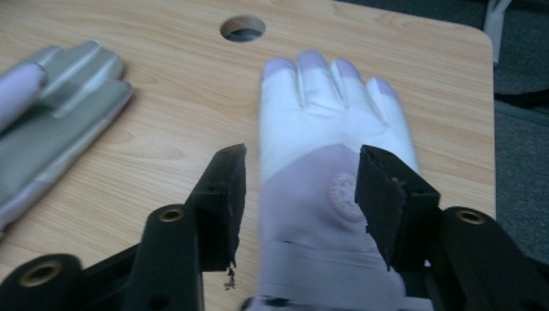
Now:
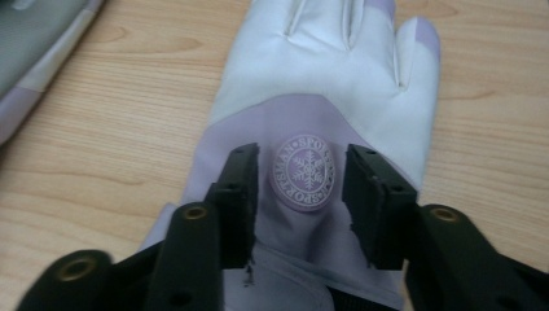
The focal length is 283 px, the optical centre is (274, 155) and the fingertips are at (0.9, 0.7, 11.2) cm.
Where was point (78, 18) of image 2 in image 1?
[95, 127]
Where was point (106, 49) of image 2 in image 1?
[112, 149]
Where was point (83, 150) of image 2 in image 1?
[69, 236]
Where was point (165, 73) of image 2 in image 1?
[147, 177]
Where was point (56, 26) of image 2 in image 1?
[76, 132]
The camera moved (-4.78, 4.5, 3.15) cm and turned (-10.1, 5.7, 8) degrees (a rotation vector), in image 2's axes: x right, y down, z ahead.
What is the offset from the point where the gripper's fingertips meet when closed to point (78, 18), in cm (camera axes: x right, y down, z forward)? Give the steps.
In image 1: (95, 127)
Lens distortion: small
Corrected for the turn = (95, 127) rotated by (10.1, -5.7, -8) degrees = (41, 102)
Parallax in y = 102 - 18 = 84 px
Pixels from centre = 102 - 155 = -53 px
Depth = (focal length · move down - pixels from centre · move ahead) / parallax = (283 · 4.5 - (-53) · 3.15) / 84 = (1273.5 - (-166.95)) / 84 = 1440.45 / 84 = 17.1 cm
Right of the camera ≈ -12.0 cm
Down from the camera ≈ -8.4 cm
From the fingertips = (right, down, depth) - fingertips = (-12.0, -8.4, 17.1) - (0.9, 0.7, 11.2) = (-12.9, -9.1, 5.9) cm
Between the fingers? no
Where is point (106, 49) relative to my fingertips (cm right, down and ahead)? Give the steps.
In image 1: (112, 149)
Lens distortion: small
Corrected for the turn = (112, 149) rotated by (10.1, -5.7, -8) degrees = (67, 123)
Parallax in y = 123 - 49 = 74 px
Pixels from centre = 123 - 155 = -32 px
Depth = (focal length · move down - pixels from centre · move ahead) / parallax = (283 · 4.5 - (-32) · 3.15) / 74 = (1273.5 - (-100.8)) / 74 = 1374.3 / 74 = 18.6 cm
Right of the camera = (x - centre x) · depth / focal length = (106 - 274) · 18.6 / 283 = -11.0 cm
Down from the camera = (y - centre y) · depth / focal length = (49 - 155) · 18.6 / 283 = -7.0 cm
From the fingertips = (right, down, depth) - fingertips = (-11.0, -7.0, 18.6) - (0.9, 0.7, 11.2) = (-11.9, -7.7, 7.4) cm
Between the fingers? no
